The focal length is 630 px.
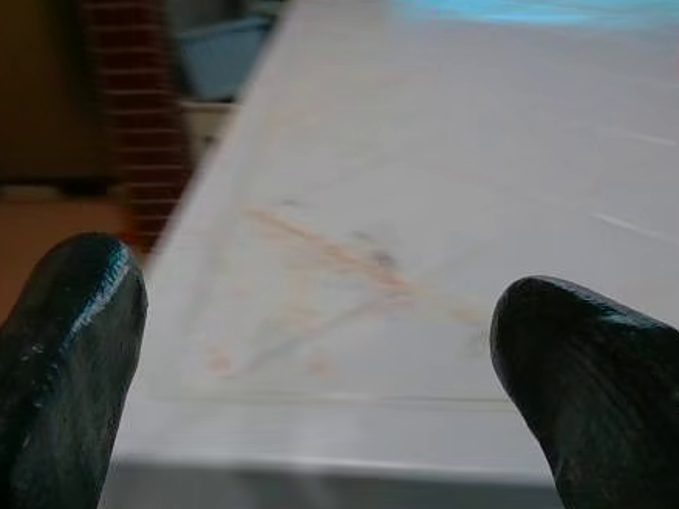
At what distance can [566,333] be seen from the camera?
85mm

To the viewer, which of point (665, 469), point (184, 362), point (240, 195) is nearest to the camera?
point (665, 469)

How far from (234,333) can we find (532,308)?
188 mm

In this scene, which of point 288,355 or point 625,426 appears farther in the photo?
point 288,355

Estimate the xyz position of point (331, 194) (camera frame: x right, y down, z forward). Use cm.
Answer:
(-0.5, -3.5, 36.7)

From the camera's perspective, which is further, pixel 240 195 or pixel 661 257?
pixel 240 195

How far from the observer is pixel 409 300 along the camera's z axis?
0.922 ft

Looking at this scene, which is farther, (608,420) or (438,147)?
(438,147)

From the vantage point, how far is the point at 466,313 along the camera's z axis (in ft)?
0.895

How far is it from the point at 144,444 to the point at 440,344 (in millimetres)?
122

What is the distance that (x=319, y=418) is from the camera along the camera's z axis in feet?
0.740

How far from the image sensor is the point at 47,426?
0.200ft

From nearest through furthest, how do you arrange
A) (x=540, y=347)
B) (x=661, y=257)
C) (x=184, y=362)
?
(x=540, y=347) < (x=184, y=362) < (x=661, y=257)

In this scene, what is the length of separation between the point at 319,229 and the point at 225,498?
161 mm

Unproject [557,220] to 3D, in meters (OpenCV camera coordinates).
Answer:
(0.113, -0.018, 0.334)

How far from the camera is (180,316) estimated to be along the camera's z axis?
275 millimetres

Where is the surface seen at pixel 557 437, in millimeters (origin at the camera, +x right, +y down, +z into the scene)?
(30, 25, 88)

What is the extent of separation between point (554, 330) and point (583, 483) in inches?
0.78

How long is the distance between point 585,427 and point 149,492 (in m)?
0.171

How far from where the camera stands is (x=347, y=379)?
0.241 meters

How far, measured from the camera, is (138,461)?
8.27 inches

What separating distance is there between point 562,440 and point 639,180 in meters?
0.320

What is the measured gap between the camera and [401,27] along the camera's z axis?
84.9 centimetres
